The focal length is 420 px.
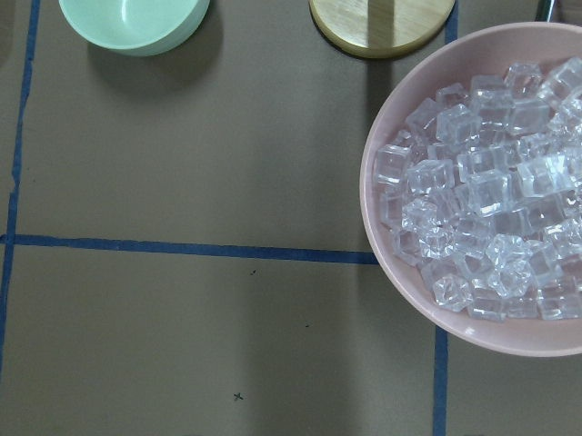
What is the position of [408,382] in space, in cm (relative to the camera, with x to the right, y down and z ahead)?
(9.5, 13.6, 34.4)

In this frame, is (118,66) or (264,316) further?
(118,66)

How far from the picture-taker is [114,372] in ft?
1.255

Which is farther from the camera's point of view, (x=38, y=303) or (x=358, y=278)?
(x=38, y=303)

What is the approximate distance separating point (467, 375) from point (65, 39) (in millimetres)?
482

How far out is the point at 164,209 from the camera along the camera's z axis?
0.387 metres

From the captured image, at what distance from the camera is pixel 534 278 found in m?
0.281

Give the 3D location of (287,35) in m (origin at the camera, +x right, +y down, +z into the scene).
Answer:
(-0.004, -0.164, 0.382)

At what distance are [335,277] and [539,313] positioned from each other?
0.497 feet

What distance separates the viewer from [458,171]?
0.971ft

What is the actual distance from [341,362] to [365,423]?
0.052 meters

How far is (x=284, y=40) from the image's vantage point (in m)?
0.382

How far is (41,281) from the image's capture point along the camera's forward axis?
0.400 m

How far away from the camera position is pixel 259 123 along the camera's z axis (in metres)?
0.380

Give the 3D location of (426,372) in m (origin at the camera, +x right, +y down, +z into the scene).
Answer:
(0.109, 0.127, 0.342)

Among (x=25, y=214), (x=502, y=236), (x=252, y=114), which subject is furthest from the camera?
(x=25, y=214)

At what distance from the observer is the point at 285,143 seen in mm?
375

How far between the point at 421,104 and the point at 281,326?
212 millimetres

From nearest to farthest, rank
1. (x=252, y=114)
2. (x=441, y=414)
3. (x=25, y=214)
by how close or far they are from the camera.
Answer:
(x=441, y=414)
(x=252, y=114)
(x=25, y=214)

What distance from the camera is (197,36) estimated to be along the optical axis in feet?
1.296

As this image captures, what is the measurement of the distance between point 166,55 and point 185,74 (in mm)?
27

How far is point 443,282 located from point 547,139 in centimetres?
11.9

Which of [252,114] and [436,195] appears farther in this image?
[252,114]
